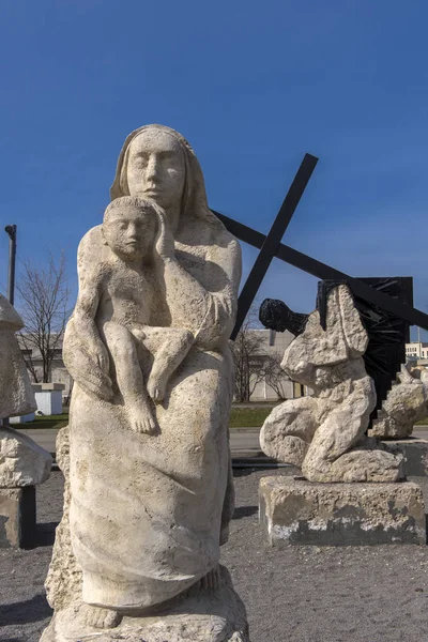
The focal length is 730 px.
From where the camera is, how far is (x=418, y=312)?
8156mm

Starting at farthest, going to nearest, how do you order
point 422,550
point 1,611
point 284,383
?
point 284,383
point 422,550
point 1,611

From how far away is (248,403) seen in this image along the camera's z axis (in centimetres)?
2727

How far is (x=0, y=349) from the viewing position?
6.45 meters

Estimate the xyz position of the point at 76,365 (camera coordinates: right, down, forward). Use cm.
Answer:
(-54, 17, 282)

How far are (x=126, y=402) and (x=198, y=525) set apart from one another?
0.54 metres

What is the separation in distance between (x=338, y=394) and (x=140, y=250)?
414 cm

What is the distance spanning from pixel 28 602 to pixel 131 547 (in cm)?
274

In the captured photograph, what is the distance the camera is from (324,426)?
6629 millimetres

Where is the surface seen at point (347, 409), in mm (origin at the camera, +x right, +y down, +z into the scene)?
(1215, 805, 6617)

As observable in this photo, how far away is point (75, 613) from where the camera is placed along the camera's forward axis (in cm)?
279

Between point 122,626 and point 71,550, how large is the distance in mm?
497

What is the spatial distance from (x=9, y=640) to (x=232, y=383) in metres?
2.42

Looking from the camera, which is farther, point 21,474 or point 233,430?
point 233,430

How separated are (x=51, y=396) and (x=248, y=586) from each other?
58.8 feet

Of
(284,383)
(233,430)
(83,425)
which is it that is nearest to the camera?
(83,425)

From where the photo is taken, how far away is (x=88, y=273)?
9.82ft

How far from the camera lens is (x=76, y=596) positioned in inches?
118

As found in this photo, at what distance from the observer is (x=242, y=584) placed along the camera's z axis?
5.18 meters

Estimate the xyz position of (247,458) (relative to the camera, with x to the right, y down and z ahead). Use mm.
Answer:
(546, 2229, 11758)

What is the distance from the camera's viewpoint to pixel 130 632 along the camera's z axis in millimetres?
2605

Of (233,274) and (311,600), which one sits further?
(311,600)

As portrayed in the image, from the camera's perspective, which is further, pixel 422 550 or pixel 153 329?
pixel 422 550
